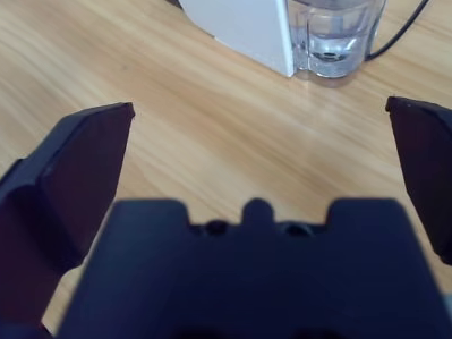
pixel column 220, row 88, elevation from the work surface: 0.0 cm
